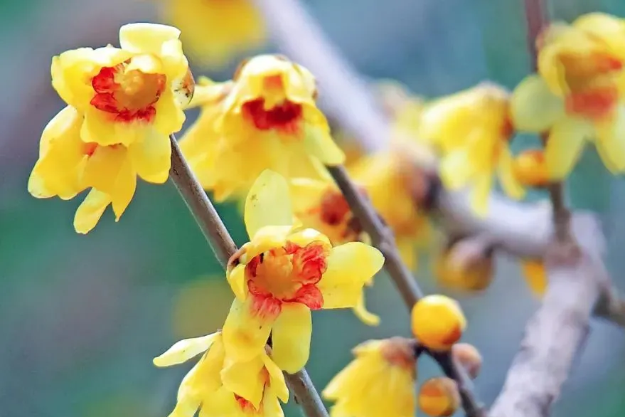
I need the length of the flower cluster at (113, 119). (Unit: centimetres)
2.8

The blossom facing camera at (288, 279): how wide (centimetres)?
2.3

